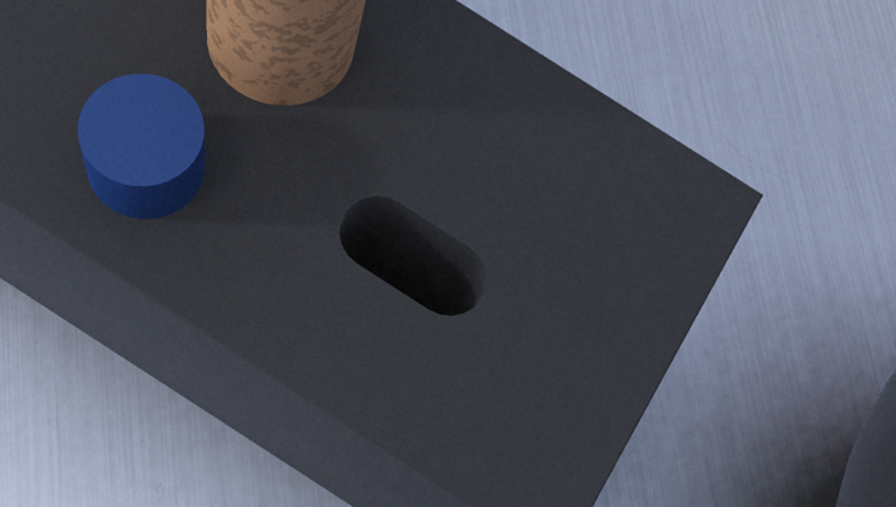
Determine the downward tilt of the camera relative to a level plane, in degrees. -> 69
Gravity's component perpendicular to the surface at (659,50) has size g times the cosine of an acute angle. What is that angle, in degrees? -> 0
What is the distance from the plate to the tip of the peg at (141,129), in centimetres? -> 1.8
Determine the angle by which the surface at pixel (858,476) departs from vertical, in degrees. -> 8
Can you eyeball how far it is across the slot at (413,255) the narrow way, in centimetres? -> 1.7
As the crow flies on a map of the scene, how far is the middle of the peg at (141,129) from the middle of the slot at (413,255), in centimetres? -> 5.8
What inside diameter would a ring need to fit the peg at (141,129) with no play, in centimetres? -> 2.4
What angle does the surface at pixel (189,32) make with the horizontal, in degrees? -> 0
